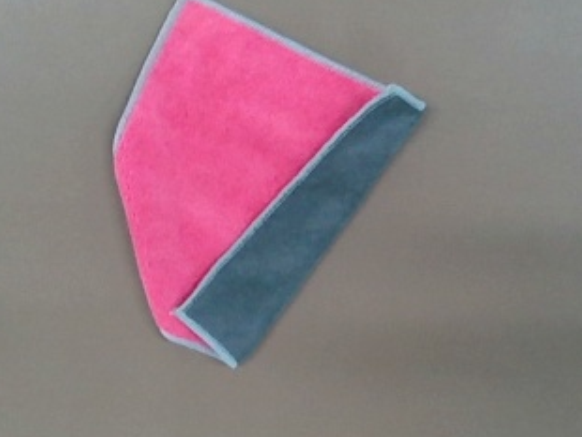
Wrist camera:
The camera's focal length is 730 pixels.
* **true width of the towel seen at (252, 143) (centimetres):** 18.0
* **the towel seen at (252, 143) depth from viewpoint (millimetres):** 540
